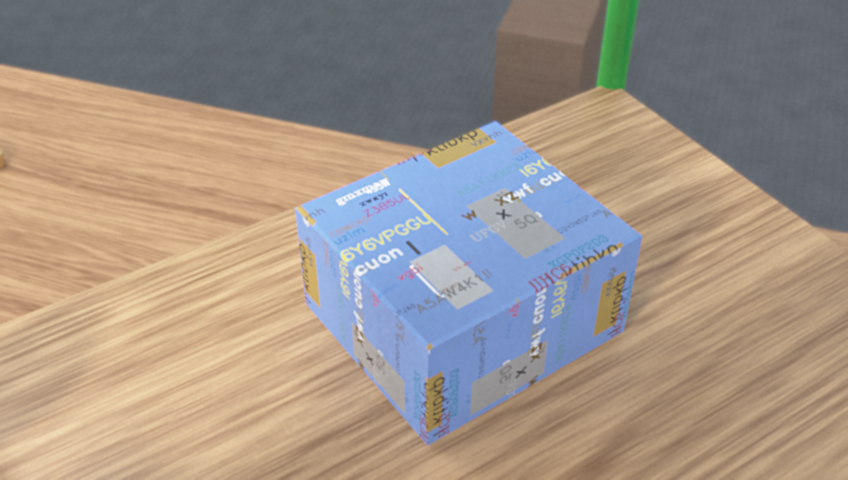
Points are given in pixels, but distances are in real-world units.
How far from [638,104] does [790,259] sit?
0.084 metres

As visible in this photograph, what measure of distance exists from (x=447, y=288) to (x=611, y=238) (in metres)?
0.044

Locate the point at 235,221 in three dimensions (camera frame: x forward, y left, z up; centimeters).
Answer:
(63.6, 11.8, 1.2)

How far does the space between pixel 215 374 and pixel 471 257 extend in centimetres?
7.5

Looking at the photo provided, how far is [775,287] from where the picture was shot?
287 millimetres

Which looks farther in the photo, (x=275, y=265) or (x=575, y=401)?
(x=275, y=265)

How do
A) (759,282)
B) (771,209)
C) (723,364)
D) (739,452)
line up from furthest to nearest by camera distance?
(771,209) > (759,282) > (723,364) > (739,452)

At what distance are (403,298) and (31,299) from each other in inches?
16.45

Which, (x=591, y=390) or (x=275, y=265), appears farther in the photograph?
(x=275, y=265)

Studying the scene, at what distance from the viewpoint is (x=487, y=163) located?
0.884 ft

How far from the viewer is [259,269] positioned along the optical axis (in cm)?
29.2

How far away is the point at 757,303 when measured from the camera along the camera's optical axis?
0.282 meters

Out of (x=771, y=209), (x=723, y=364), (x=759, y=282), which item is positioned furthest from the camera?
(x=771, y=209)

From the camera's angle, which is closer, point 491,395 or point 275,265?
point 491,395

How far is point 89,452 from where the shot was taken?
0.245m

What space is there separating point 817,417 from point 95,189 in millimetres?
517

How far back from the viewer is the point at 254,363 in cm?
26.6

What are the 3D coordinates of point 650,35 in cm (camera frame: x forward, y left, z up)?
(256.8, -57.3, 51.7)

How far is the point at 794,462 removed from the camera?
24.3cm

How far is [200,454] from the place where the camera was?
0.803ft

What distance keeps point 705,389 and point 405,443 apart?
7.8 cm

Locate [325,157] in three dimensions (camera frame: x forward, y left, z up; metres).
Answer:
(0.684, 0.066, 0.056)

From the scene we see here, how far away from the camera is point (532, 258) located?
0.243 meters
